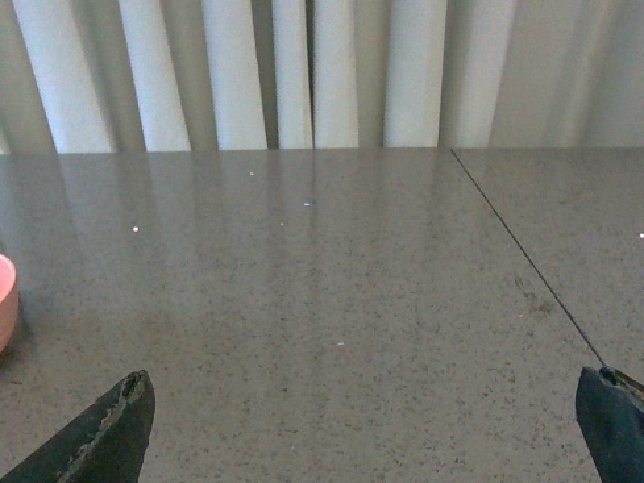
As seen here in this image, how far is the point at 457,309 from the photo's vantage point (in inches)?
15.27

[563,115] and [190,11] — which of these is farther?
[563,115]

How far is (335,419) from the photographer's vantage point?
0.29 metres

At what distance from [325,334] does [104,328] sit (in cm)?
15.8

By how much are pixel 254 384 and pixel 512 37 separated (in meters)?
0.57

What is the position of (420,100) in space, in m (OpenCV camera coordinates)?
(0.128, -0.183, 0.695)

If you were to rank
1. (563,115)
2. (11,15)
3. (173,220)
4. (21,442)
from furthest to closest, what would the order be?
1. (563,115)
2. (11,15)
3. (173,220)
4. (21,442)

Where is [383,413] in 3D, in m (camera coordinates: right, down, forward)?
(0.035, 0.099, 0.296)

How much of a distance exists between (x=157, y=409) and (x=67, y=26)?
546 millimetres

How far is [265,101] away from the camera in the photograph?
27.83 inches

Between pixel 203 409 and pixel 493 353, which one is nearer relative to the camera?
pixel 203 409

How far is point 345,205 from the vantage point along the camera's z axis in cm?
55.8

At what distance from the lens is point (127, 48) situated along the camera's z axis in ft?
2.21

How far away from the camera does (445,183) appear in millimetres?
614

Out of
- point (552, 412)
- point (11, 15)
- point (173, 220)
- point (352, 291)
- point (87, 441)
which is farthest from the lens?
point (11, 15)

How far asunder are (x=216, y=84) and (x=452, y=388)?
0.52 meters

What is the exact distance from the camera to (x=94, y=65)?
0.68m

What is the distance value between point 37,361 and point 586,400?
0.34 meters

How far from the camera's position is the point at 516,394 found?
31.2 centimetres

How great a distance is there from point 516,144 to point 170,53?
0.48 metres

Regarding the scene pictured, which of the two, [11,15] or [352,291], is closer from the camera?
[352,291]

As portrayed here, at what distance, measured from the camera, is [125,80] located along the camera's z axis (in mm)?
700

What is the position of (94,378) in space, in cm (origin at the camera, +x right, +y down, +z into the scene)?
(-14.3, 8.6, 32.1)
